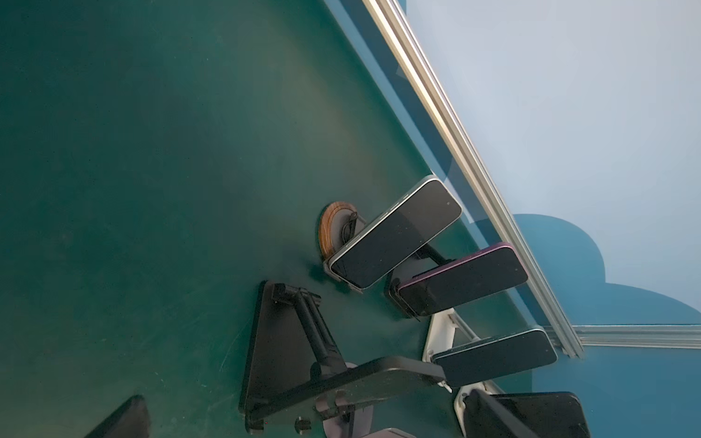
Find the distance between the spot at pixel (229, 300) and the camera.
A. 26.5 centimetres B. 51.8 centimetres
A
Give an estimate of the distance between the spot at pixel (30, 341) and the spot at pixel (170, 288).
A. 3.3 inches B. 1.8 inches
A
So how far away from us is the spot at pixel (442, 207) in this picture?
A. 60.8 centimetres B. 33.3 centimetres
B
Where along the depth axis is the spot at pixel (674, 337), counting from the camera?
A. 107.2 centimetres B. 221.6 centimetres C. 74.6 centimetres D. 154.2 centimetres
C
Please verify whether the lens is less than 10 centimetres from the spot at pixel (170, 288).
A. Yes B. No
B
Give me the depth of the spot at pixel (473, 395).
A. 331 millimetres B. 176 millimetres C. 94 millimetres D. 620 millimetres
C
